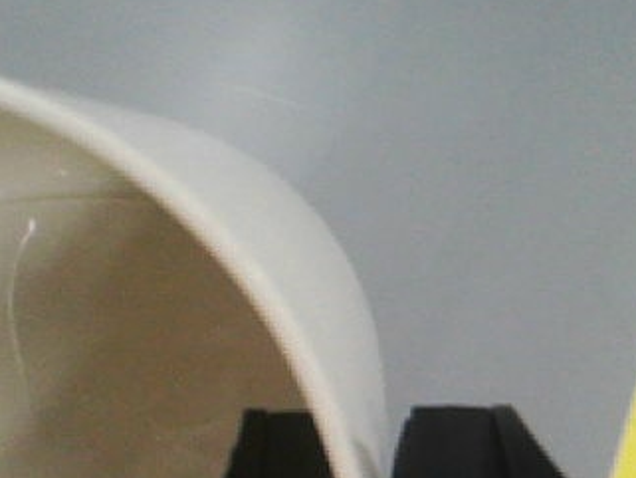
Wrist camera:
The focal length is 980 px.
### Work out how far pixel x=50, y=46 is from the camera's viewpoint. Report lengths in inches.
Around 59.6 inches

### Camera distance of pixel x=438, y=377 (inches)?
Around 45.3 inches

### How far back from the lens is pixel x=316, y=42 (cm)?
Around 146.5 centimetres

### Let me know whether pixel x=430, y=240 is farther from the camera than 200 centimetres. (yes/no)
No

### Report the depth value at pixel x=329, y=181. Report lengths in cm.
Around 132.2 centimetres

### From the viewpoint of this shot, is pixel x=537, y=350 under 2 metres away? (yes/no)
Yes

